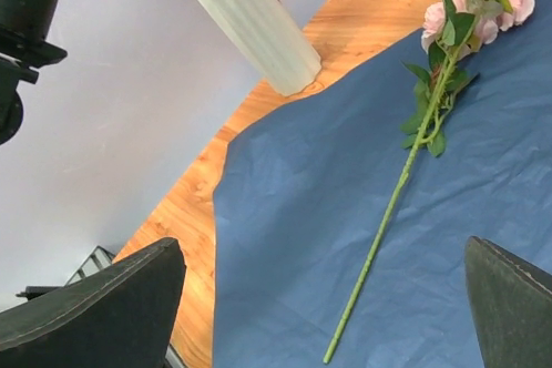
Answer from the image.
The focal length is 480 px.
What's the approach distance from the fingertips to the stem at x=448, y=67? 34.1 cm
Please report the left/right offset of the stem at x=448, y=67 from the gripper. right: 13.6 cm
